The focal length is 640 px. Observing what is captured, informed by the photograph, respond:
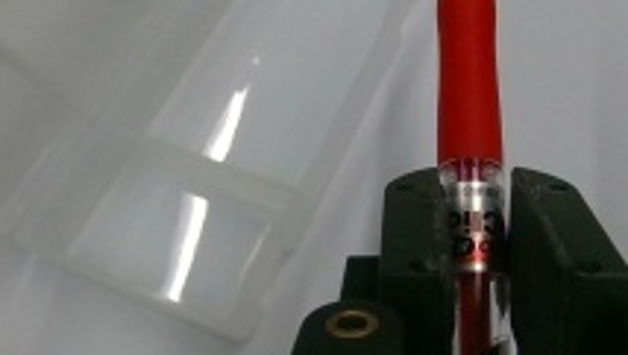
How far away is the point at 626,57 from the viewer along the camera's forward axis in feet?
0.671

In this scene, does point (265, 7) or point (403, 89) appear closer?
point (403, 89)

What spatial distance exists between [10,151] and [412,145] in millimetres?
124

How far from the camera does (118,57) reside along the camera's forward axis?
24.3 cm

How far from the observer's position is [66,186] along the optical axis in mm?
230

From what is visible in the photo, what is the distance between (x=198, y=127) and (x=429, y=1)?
95mm

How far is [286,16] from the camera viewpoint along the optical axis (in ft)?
0.798

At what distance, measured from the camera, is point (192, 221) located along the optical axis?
0.699 feet

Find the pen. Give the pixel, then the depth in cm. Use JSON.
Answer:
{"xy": [471, 89], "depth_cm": 9.9}

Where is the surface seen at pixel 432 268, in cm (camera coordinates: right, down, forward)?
(1.4, 1.1, 7.4)

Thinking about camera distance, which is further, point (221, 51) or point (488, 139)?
point (221, 51)

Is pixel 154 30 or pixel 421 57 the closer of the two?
pixel 421 57

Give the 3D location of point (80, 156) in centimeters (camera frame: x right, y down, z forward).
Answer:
(-7.8, -0.7, 23.4)

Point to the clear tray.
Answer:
(283, 48)

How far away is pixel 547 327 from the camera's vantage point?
2.94 inches

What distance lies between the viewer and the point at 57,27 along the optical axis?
0.705 feet

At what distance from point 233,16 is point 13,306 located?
0.123m

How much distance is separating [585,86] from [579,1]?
3.7 cm

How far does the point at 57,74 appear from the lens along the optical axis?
0.220 metres
